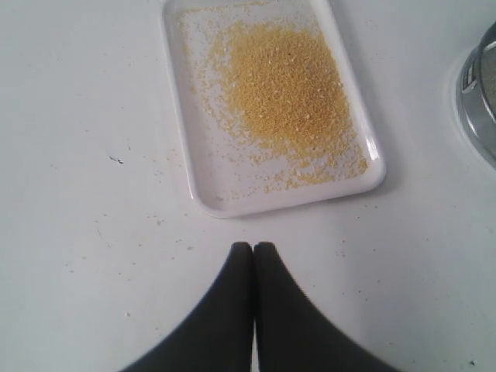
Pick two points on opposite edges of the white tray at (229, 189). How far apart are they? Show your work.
Real span ~ 19.2 cm
Edges: (176, 113), (356, 81)
Apparent span = sqrt((356 - 176)**2 + (113 - 81)**2) = 183 px
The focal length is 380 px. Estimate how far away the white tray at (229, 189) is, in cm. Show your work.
Depth = focal length * real span / apparent span = 380 * 19.2 / 183 = 39.9 cm
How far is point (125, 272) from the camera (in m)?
0.332
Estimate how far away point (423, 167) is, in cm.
38.9
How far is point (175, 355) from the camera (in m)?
0.063
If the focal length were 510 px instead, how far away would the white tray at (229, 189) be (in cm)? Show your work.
Depth = focal length * real span / apparent span = 510 * 19.2 / 183 = 53.5 cm
